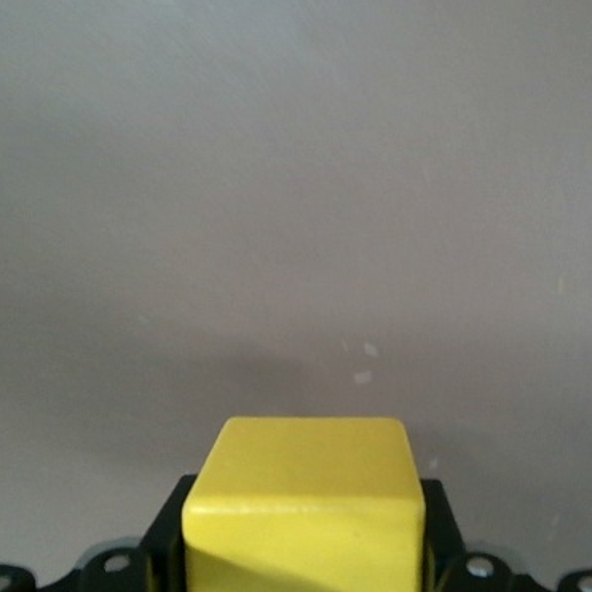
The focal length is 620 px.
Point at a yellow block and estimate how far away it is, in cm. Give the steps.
Position in the image: (305, 508)
Opposite edges: (185, 543), (422, 543)
Apparent span = 422 − 185 = 237 px
Actual span ≈ 5.0 cm
Distance = focal length × actual span ÷ apparent span = 620 × 5.0 ÷ 237 = 13.1 cm
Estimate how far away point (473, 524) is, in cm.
23.2
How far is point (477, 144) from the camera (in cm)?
21.0
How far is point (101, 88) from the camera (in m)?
0.21
